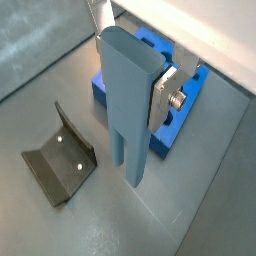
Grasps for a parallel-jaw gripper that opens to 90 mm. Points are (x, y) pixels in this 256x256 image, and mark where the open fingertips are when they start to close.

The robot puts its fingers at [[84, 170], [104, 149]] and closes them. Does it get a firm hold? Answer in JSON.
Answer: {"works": false, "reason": "off_balance"}

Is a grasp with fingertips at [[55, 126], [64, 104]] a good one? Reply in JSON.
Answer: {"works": true}

